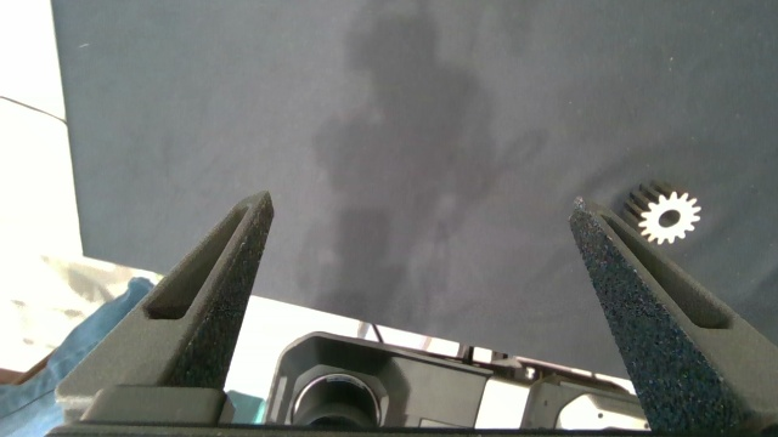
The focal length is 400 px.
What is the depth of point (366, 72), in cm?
27.5
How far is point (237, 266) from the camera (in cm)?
9.7
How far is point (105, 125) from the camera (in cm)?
29.9
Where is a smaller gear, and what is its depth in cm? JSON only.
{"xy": [660, 206], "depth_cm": 28.2}
